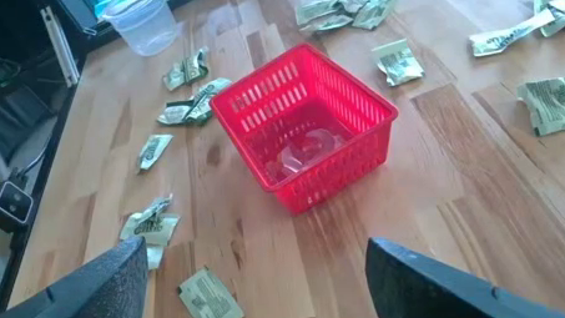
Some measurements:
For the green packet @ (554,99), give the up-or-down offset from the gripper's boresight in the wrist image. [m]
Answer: 0.010m up.
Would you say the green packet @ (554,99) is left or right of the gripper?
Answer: Right.
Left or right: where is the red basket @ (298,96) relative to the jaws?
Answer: Right.
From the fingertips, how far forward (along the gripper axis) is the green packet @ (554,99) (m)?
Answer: 0.204m.
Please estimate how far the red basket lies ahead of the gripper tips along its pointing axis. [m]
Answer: 0.335m.
